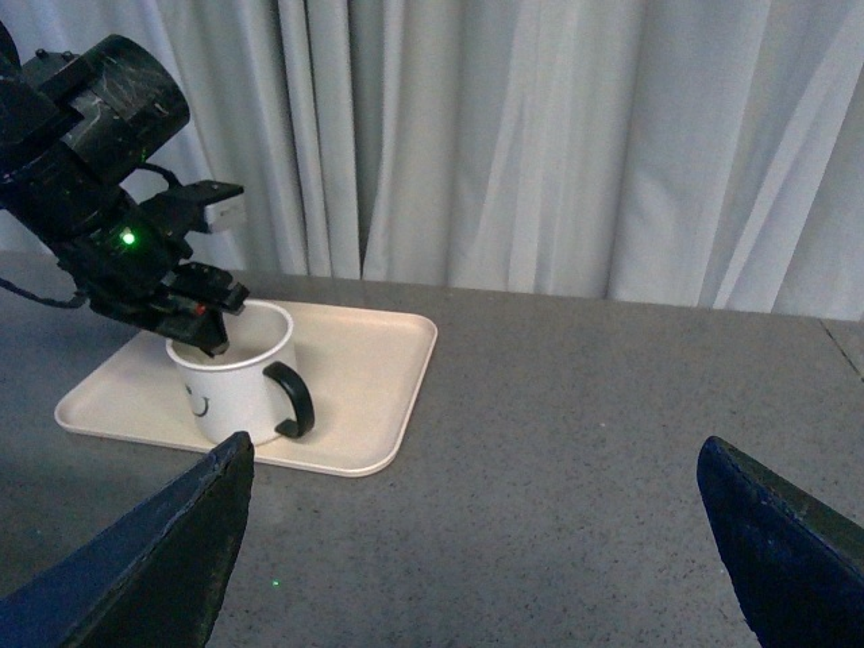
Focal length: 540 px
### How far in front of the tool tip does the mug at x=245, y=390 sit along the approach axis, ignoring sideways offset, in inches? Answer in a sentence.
The mug at x=245, y=390 lies ahead of the gripper tips, along the gripper axis, by 9.4 in.

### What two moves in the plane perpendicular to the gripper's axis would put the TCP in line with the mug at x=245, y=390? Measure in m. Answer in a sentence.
Aligning the claw with the mug at x=245, y=390 in the end effector's frame takes 0.145 m left and 0.163 m down.

